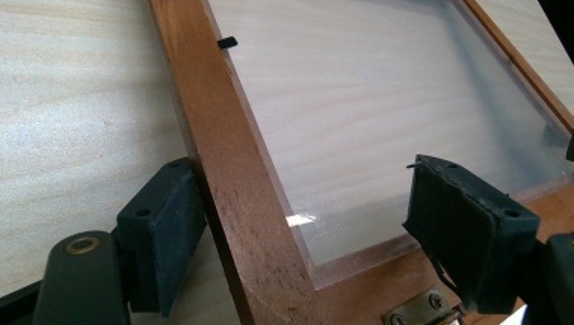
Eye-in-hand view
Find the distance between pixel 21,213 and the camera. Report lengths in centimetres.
Roughly 9 cm from the viewpoint.

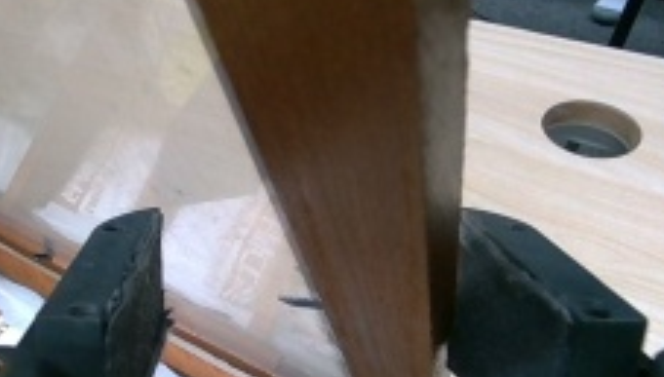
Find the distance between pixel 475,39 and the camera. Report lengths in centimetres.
Roughly 44 cm from the viewpoint.

